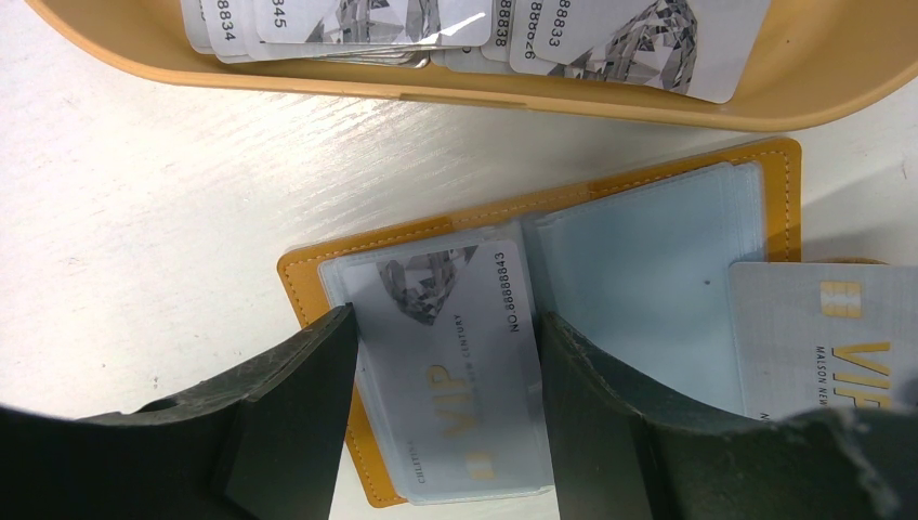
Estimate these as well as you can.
### Once the photo is flipped left to right, which side of the frame holds the card holder near <773, 154>, left or right?
Left.

### If a wipe transition reveals the image starting from the left edge, is the gripper revealed after or before the pale VIP card near <824, 314>?
Before.

### Would a sideways shift to the camera's right take the gripper away from or toward the pale VIP card near <824, 314>?
Toward.

